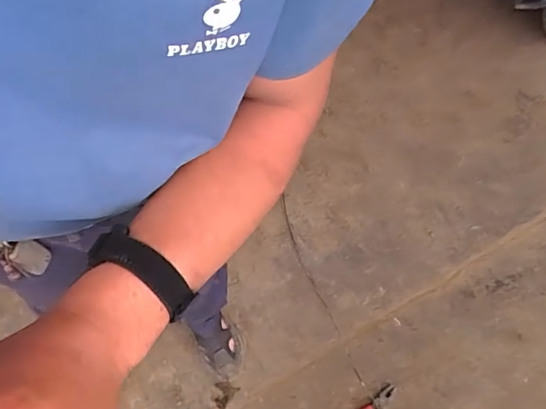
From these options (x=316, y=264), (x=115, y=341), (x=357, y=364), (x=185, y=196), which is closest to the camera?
(x=115, y=341)

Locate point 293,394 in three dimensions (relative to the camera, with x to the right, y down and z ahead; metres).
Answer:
(0.058, 0.530, 1.333)

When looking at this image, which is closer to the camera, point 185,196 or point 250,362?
point 185,196

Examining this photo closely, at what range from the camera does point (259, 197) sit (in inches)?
14.28

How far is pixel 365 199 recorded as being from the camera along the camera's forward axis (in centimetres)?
159.1

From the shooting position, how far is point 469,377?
1.395m

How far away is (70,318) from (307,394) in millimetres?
1180

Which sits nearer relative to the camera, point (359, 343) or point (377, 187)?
point (359, 343)

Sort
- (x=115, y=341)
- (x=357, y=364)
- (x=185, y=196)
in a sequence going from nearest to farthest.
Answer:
(x=115, y=341) → (x=185, y=196) → (x=357, y=364)

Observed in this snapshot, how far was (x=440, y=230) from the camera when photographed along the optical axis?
5.196 feet

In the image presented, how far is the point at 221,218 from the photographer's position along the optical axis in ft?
1.137

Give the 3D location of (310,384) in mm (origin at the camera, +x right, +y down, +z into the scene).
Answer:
(106, 506, 1347)

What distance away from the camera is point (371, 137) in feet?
5.699

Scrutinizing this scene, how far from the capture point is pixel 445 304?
1506mm

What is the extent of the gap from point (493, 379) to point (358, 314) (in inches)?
16.96

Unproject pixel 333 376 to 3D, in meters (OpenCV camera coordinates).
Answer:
(0.169, 0.485, 1.347)

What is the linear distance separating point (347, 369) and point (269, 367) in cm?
22.4

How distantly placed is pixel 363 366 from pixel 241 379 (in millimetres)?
346

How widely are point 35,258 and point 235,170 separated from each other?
412mm

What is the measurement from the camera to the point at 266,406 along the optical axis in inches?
52.04

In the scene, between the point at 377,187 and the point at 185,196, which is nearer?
the point at 185,196

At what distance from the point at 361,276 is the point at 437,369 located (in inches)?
13.65

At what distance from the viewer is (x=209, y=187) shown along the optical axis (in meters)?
0.348
